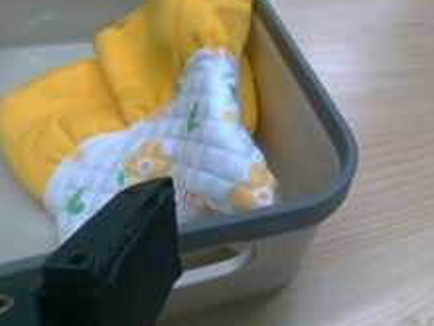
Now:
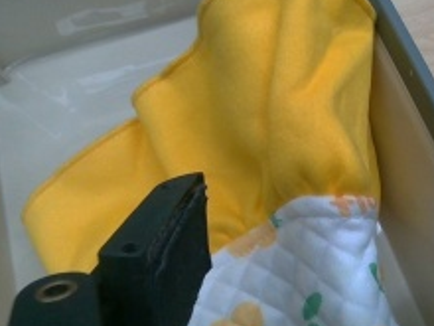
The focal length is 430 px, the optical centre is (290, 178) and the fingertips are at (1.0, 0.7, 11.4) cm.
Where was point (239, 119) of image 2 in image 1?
[162, 26]
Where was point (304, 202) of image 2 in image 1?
[195, 55]
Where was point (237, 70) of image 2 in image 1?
out of view
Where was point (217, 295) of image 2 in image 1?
[131, 144]
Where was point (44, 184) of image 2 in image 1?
[12, 92]
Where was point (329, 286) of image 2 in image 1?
[203, 94]
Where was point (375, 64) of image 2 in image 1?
[254, 28]
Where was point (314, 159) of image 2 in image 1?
[202, 27]
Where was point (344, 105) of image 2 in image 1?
[225, 17]
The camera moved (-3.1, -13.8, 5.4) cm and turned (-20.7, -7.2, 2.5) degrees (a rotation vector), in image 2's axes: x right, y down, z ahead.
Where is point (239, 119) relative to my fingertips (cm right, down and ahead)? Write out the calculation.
Match in image 1: (162, 26)
Lens distortion: small
Corrected for the turn = (162, 26) rotated by (20.7, 7.2, -2.5) degrees = (186, -169)
Disparity in y = -169 − 119 = -288 px
Pixels from centre = -169 − 178 = -347 px
Depth = (focal length × move down − pixels from centre × move ahead) / disparity = (430 × (-13.8) − (-347) × 5.4) / (-288) = (-5934 − (-1873.8)) / (-288) = -4060.2 / (-288) = 14.1 cm
Right of the camera = (x − centre x) × depth / focal length = (239 − 290) × 14.1 / 430 = -1.7 cm
Down from the camera = (y − centre y) × depth / focal length = (119 − 178) × 14.1 / 430 = -1.9 cm
From the fingertips = (right, down, depth) − fingertips = (-1.7, -1.9, 14.1) − (1.0, 0.7, 11.4) = (-2.7, -2.6, 2.7) cm
Would closing now pinch that exact spot? no
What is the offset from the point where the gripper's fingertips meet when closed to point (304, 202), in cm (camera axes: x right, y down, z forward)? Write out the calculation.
Match in image 1: (195, 55)
Lens distortion: small
Corrected for the turn = (195, 55) rotated by (20.7, 7.2, -2.5) degrees = (228, -132)
Disparity in y = -132 − 202 = -334 px
Pixels from centre = -132 − 178 = -310 px
Depth = (focal length × move down − pixels from centre × move ahead) / disparity = (430 × (-13.8) − (-310) × 5.4) / (-334) = (-5934 − (-1674)) / (-334) = -4260 / (-334) = 12.8 cm
Right of the camera = (x − centre x) × depth / focal length = (304 − 290) × 12.8 / 430 = 0.4 cm
Down from the camera = (y − centre y) × depth / focal length = (202 − 178) × 12.8 / 430 = 0.7 cm
From the fingertips = (right, down, depth) − fingertips = (0.4, 0.7, 12.8) − (1.0, 0.7, 11.4) = (-0.6, 0.0, 1.4) cm
Would closing now pinch that exact spot? maybe
